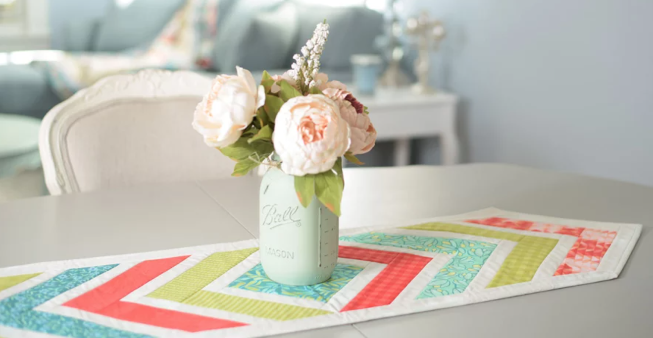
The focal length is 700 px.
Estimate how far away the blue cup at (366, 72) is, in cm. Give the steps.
Endpoints: (366, 54), (366, 95)
Real span: about 16.7 cm
Span in the image = 95 - 54 = 41 px
Distance from the camera = focal length * real span / span in the image = 700 * 16.7 / 41 = 285.1 cm
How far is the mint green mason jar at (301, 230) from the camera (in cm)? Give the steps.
Endpoints: (292, 175), (292, 285)
Real span: about 13.4 cm
Span in the image = 285 - 175 = 110 px
Distance from the camera = focal length * real span / span in the image = 700 * 13.4 / 110 = 85.3 cm
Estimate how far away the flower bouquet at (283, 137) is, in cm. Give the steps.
Endpoints: (222, 74), (324, 281)
Real span: about 27.0 cm
Span in the image = sqrt((324 - 222)^2 + (281 - 74)^2) = 231 px
Distance from the camera = focal length * real span / span in the image = 700 * 27.0 / 231 = 81.8 cm
